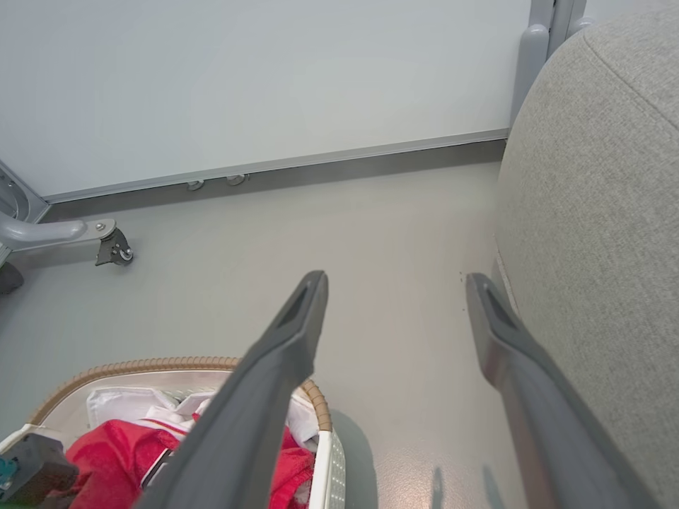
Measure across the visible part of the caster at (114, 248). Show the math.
True size ~ 6.0 cm
Edges: (114, 263), (115, 228)
Apparent size = sqrt((115 - 114)**2 + (263 - 228)**2) = 35 px
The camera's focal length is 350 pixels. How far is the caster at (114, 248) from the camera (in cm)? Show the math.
Distance = focal length * true size / apparent size = 350 * 6.0 / 35 = 60.0 cm
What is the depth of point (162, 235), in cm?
65.9
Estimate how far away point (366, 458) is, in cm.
37.7
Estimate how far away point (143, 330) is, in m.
0.53
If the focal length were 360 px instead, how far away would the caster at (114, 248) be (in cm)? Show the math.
Distance = focal length * true size / apparent size = 360 * 6.0 / 35 = 61.7 cm
